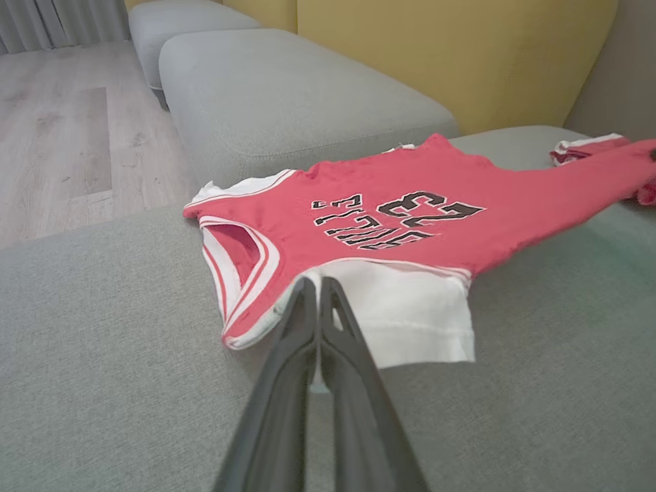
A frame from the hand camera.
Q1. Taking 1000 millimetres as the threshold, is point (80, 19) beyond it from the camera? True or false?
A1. true

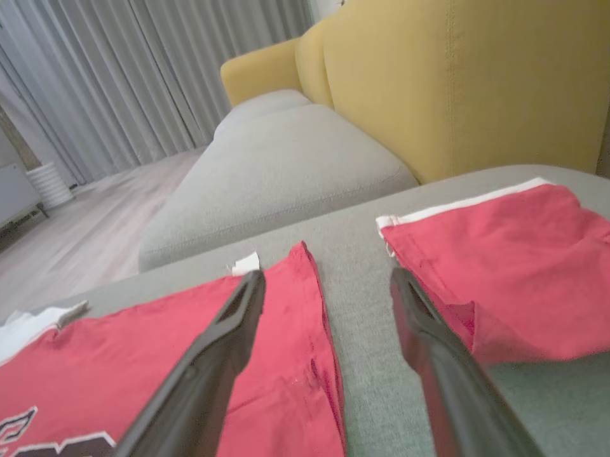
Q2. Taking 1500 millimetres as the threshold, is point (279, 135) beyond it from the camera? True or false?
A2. false

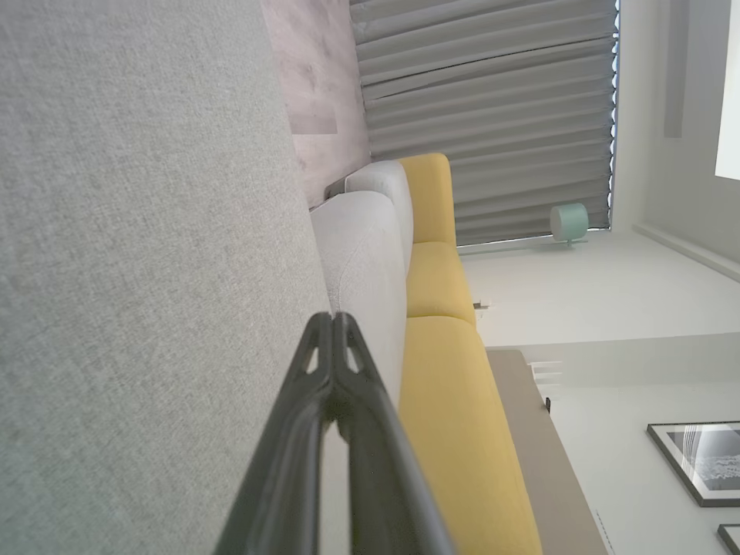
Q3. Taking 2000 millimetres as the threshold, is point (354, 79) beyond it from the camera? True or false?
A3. true

